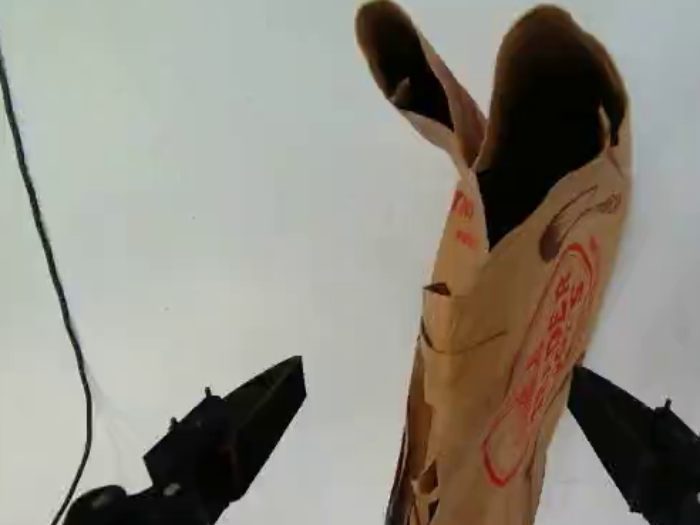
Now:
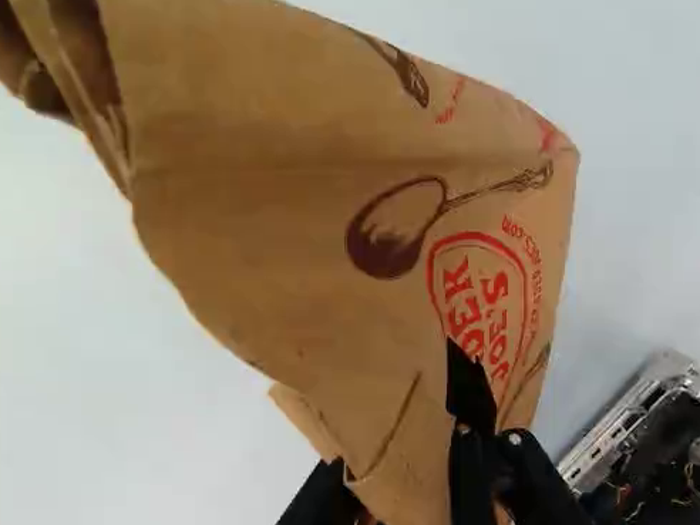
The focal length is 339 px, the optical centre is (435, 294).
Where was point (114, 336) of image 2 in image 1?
[314, 489]
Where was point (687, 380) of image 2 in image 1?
out of view
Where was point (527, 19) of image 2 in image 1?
out of view
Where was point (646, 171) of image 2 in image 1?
out of view
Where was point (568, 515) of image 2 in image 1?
on the gripper
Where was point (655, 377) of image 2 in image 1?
out of view
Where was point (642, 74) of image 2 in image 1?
out of view
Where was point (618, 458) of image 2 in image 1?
out of view
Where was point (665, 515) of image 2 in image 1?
out of view
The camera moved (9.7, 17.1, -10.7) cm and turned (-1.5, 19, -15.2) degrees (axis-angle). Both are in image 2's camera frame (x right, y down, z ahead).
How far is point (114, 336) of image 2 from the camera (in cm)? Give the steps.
Same point in image 1: (314, 489)
Lens distortion: small
With the camera's turn undone = (314, 489) rotated by (1.5, -19, 15.2) degrees = (106, 458)
Shift in y = 458 − 336 = 122 px
Pixels from centre = 458 − 294 = 164 px
Depth = (focal length × move down − pixels from centre × move ahead) / shift = (339 × 17.1 − 164 × (-10.7)) / 122 = (5796.9 − (-1754.8)) / 122 = 7551.7 / 122 = 61.9 cm
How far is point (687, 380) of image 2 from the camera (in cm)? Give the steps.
Same point in image 1: out of view, so can't triangulate
Depth by eye ≈ 50.1 cm
